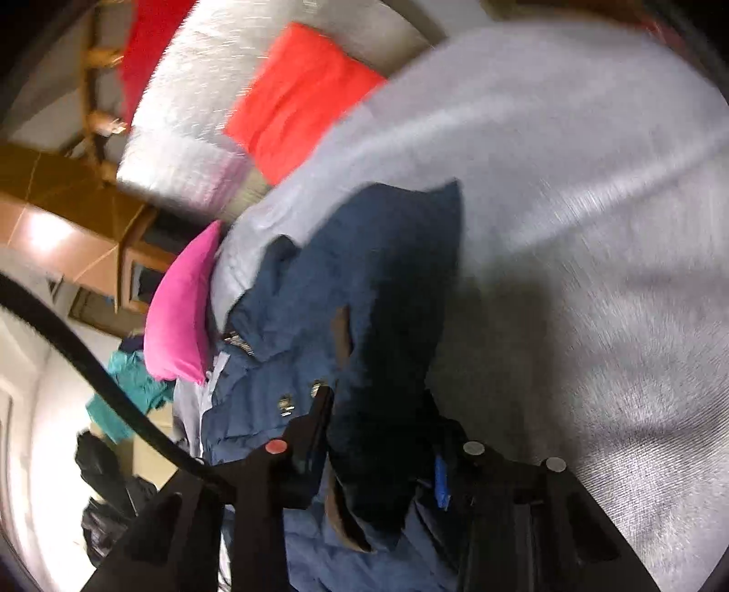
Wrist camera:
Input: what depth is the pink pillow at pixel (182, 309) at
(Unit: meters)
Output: 0.532 m.
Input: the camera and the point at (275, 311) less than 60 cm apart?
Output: Yes.
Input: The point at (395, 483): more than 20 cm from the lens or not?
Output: No.
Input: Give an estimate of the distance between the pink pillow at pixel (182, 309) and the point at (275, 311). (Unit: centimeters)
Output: 40.9 cm.
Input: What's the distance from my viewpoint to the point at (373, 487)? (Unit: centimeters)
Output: 9.8 cm.
